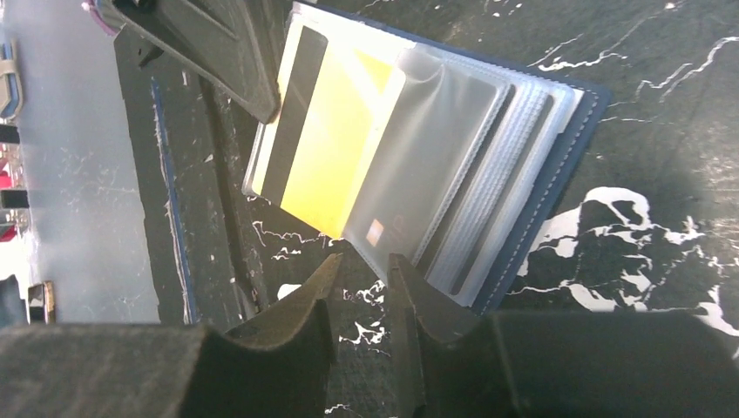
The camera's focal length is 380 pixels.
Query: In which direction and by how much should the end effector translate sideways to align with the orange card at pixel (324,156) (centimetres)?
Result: left 1.2 centimetres
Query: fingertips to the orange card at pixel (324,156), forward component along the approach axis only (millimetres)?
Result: 46 millimetres
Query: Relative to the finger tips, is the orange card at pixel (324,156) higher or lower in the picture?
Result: higher
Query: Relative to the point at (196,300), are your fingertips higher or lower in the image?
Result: higher
